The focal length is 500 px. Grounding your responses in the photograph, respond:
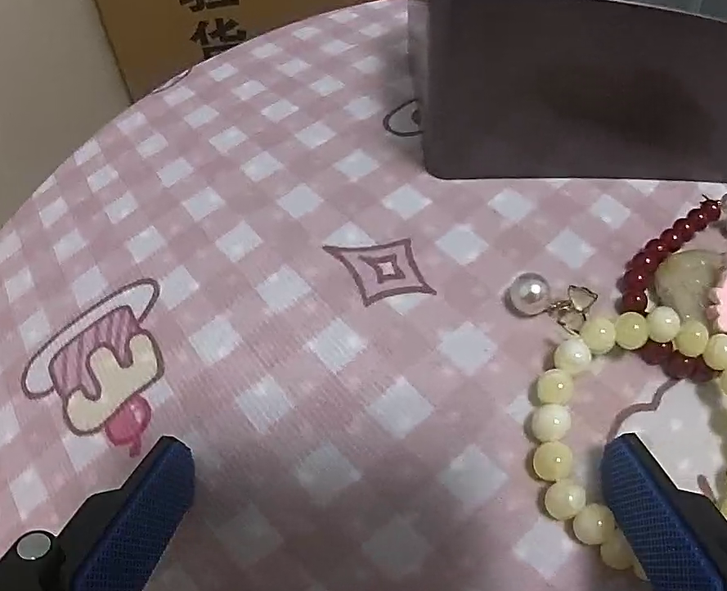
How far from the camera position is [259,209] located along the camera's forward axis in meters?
0.16

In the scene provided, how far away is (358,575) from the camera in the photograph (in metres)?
0.10

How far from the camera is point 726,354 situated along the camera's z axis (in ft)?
0.36

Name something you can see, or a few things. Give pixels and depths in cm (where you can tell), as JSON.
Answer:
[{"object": "open grey metal box", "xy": [594, 96], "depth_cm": 13.5}, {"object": "pearl earring", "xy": [527, 294], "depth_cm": 13.2}, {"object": "dark red bead bracelet", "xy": [660, 247]}, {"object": "pale yellow bead bracelet", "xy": [562, 399]}]

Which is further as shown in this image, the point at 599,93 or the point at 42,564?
the point at 599,93

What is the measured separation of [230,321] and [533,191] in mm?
106

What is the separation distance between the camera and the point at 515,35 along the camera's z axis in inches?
4.72

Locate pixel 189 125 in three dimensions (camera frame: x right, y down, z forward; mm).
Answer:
(-74, -71, 195)

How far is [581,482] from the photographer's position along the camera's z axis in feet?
0.35

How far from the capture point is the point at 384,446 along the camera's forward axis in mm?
118

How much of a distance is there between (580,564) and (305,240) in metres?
0.12

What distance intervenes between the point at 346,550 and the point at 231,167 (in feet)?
0.44

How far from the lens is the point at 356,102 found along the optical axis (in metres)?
0.20

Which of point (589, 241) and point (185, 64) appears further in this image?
point (185, 64)

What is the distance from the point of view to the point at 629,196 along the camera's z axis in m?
0.16

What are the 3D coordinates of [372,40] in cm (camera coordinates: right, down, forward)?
(0.3, -12.4, 22.4)

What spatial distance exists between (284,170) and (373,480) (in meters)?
0.11

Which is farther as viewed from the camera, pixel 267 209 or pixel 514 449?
pixel 267 209
